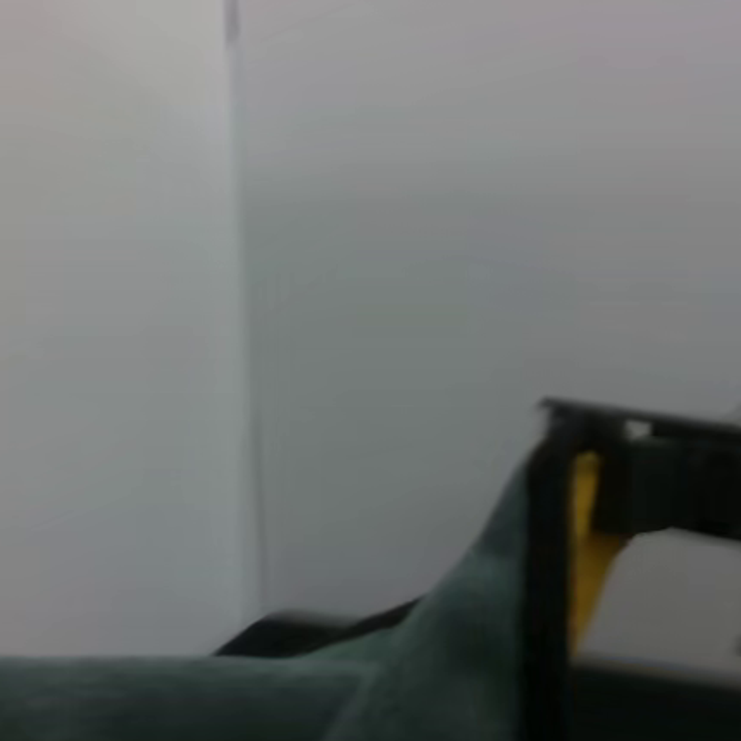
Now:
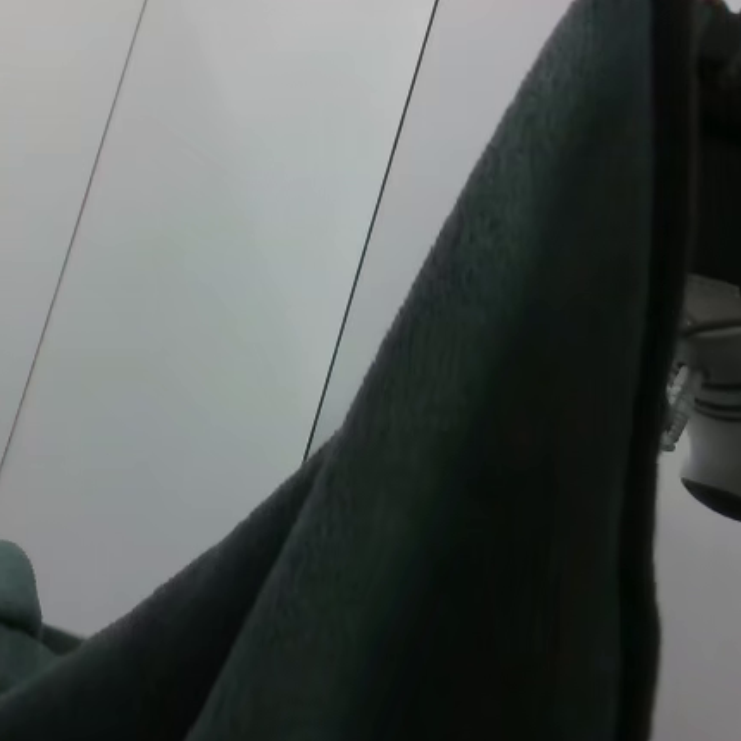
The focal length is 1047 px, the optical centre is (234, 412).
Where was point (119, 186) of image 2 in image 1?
out of view
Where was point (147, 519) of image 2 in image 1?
[43, 428]
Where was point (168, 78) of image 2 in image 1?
out of view
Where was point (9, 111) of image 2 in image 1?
out of view
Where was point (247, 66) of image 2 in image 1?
out of view
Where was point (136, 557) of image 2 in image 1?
[48, 468]
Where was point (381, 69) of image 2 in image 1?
out of view
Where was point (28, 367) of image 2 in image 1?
out of view
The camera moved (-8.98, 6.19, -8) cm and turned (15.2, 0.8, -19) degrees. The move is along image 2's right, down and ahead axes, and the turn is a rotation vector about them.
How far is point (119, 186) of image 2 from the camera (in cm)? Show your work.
Match in image 1: out of view, so can't triangulate
Depth by eye ≈ 61.8 cm
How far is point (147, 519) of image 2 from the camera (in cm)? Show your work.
Match in image 1: (43, 428)
Lens distortion: small
With the camera's turn undone = (43, 428) rotated by (-15.2, -0.8, 19) degrees = (-20, 639)
Disparity in x = -20 - 147 = -167 px
Pixels from centre = -20 - 234 = -254 px
Depth = (focal length * move right - pixels from centre * move ahead) / disparity = (1047 * (-8.98) - (-254) * (-8)) / (-167) = (-9402.06 - 2032) / (-167) = -11434.06 / (-167) = 68.5 cm
